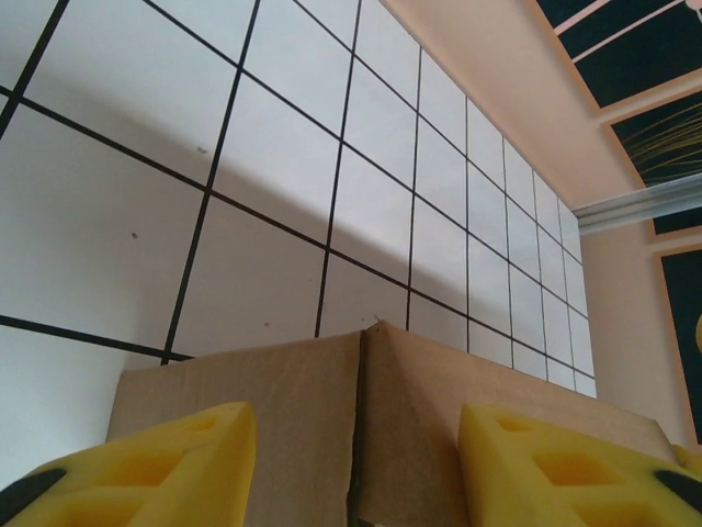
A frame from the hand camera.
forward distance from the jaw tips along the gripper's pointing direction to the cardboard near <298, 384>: 0.022 meters
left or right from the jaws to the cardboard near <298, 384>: left
